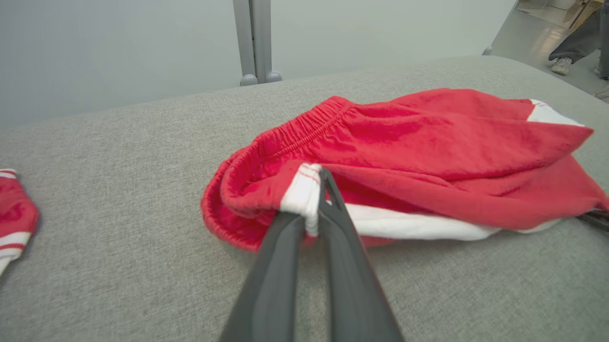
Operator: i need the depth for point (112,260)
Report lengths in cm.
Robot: 12.9 centimetres.
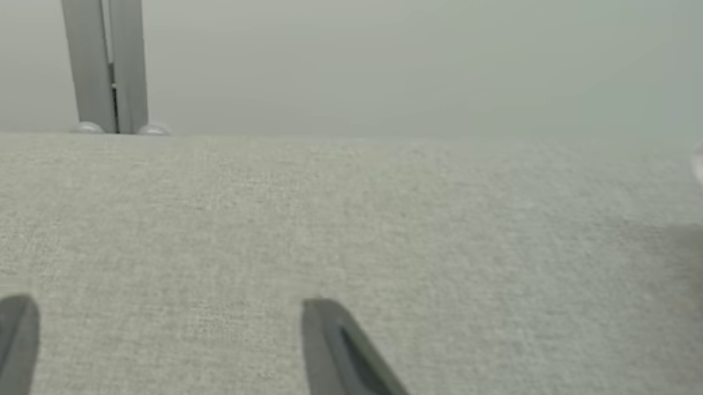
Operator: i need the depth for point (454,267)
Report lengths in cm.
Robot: 28.3 centimetres.
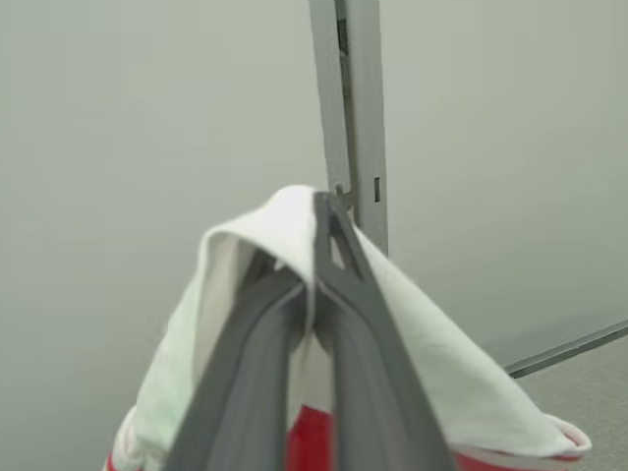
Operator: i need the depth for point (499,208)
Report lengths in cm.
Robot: 70.7 centimetres.
